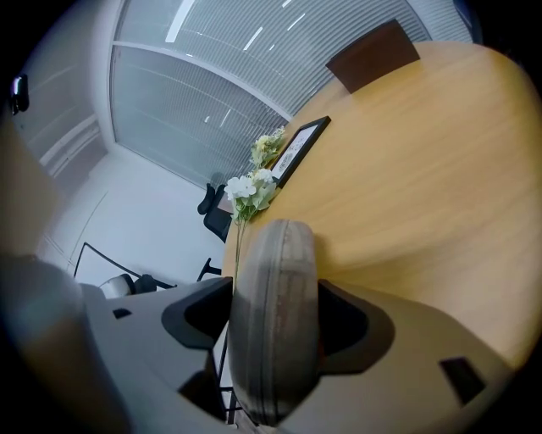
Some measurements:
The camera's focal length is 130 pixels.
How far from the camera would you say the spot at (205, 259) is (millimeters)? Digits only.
1224
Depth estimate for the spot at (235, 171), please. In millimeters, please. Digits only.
1119
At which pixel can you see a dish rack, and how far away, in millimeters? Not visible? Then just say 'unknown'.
unknown
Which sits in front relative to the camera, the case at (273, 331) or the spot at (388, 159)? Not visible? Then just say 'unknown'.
case at (273, 331)
